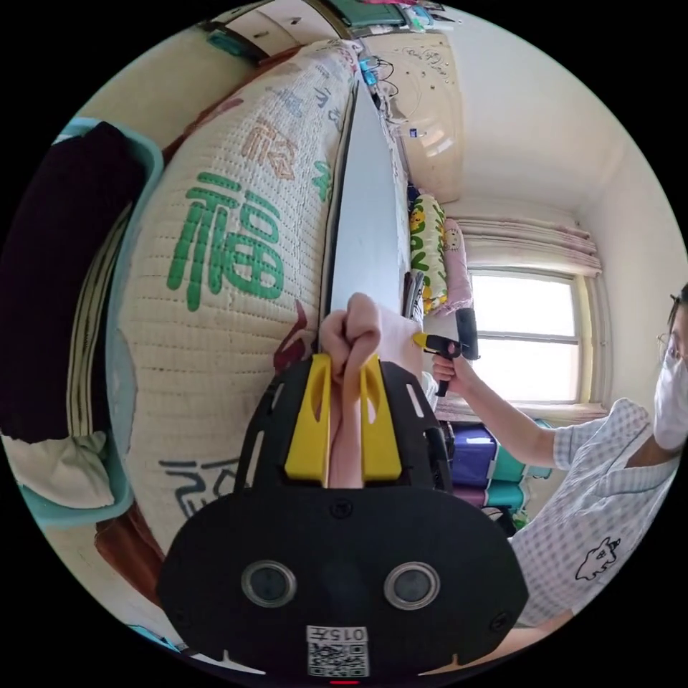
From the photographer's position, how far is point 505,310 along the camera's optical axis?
1.88 m

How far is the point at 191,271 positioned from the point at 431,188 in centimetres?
260.2

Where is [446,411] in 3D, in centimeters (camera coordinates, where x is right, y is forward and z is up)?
(93.4, 169.9, -57.4)

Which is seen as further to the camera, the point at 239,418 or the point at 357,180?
the point at 357,180

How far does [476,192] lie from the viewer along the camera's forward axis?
65.69 inches

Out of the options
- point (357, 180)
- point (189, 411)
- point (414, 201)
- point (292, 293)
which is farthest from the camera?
point (414, 201)

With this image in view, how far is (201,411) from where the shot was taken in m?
0.10

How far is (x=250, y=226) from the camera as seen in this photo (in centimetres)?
13.1

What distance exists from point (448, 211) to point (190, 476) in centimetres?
280.4

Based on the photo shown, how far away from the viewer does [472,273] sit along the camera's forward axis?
79.25 inches

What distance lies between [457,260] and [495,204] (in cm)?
131.3

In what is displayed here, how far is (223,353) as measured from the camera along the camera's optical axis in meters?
0.12

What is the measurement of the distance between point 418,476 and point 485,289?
263.8 cm

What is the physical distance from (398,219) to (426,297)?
2.318 ft

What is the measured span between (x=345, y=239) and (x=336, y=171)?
13.1 cm

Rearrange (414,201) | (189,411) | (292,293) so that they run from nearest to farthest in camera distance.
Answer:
(189,411) < (292,293) < (414,201)

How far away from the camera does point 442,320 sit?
1944mm

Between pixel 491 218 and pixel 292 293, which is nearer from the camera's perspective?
pixel 292 293

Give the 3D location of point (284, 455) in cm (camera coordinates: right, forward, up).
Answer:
(-2.3, 6.5, -3.8)

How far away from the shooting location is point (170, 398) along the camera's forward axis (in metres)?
0.09

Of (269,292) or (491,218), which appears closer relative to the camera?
(269,292)

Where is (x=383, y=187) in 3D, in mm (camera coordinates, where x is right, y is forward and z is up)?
(117, 523, 532)

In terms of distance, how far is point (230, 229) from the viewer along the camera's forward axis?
0.12 meters
